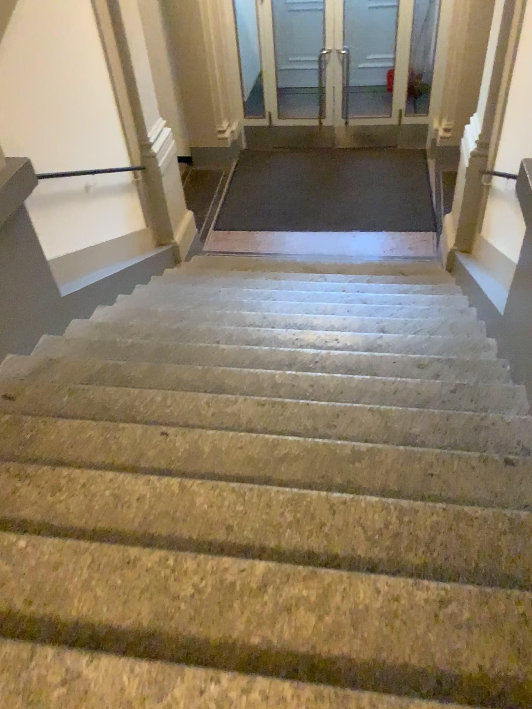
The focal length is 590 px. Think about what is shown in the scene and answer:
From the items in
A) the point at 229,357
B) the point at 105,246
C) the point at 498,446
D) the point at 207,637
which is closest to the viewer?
the point at 207,637

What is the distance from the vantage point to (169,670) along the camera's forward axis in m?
1.26

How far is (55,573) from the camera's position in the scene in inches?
61.8

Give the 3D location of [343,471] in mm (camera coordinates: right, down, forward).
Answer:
(280, 441, 2088)

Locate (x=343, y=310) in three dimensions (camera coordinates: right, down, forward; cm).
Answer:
(56, -26, 414)

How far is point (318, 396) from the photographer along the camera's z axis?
2738mm

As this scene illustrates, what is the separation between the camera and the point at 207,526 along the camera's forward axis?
1.81 meters

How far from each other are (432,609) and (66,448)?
1.43m

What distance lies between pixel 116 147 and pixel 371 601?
4.27 m

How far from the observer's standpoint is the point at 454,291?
458cm

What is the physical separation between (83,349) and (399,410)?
5.93ft

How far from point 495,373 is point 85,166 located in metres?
3.12

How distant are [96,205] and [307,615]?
3686 millimetres

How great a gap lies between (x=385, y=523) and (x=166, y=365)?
1.62 meters

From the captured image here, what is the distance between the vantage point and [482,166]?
14.9 feet

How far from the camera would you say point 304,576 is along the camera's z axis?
1.52 m

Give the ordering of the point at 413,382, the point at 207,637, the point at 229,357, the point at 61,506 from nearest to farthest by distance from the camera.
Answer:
the point at 207,637 < the point at 61,506 < the point at 413,382 < the point at 229,357

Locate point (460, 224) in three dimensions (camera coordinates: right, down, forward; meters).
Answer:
(1.59, -1.00, 4.79)

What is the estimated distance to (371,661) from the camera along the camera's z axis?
137 cm

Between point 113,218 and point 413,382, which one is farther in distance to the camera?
point 113,218

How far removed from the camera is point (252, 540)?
1.76 m

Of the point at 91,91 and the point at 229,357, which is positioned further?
the point at 91,91
